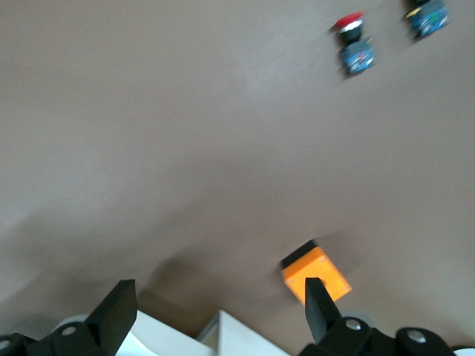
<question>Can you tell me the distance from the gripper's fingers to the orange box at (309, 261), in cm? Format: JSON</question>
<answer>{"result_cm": 31.3}</answer>
